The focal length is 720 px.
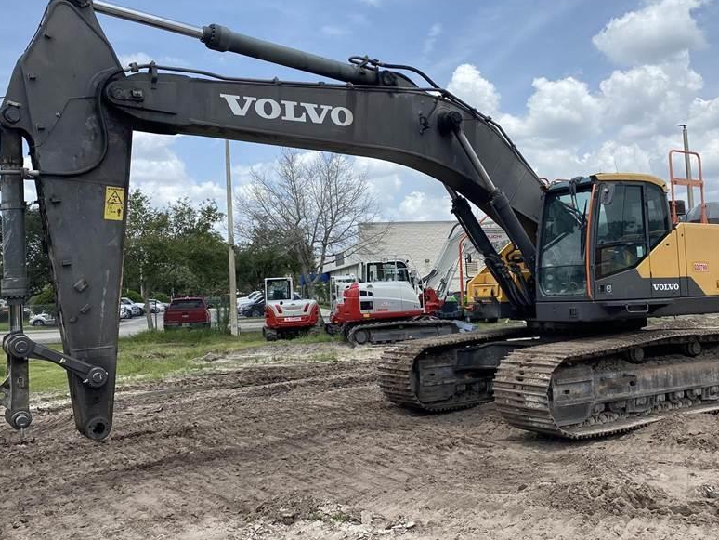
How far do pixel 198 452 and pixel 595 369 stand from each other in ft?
13.9

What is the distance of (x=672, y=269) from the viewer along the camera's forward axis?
7924mm

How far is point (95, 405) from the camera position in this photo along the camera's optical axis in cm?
552

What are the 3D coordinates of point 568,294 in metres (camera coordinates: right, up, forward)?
(2.27, -0.26, 7.70)

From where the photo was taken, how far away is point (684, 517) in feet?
16.4

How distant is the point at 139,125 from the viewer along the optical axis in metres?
5.98

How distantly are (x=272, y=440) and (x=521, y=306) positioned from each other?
322 centimetres

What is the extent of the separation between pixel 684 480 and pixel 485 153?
12.7ft

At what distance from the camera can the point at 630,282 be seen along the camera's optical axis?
299 inches

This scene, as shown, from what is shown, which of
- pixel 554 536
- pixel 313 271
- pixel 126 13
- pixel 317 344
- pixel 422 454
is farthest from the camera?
pixel 313 271

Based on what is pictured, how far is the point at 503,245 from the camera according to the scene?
917 centimetres

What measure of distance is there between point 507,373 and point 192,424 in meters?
3.99

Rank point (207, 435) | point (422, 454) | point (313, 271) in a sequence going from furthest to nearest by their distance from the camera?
point (313, 271), point (207, 435), point (422, 454)

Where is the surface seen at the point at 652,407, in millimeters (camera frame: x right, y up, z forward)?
(3314, -1554, 8050)

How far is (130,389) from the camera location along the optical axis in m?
12.5

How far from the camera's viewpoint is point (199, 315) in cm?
2703

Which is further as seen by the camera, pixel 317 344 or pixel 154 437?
pixel 317 344

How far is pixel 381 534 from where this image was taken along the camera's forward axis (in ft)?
16.3

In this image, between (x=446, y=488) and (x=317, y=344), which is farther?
(x=317, y=344)

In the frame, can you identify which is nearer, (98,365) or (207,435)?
(98,365)

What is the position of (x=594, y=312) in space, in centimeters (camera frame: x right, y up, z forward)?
(246, -45, 746)

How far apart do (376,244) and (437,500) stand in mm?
31942

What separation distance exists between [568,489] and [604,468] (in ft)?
2.13
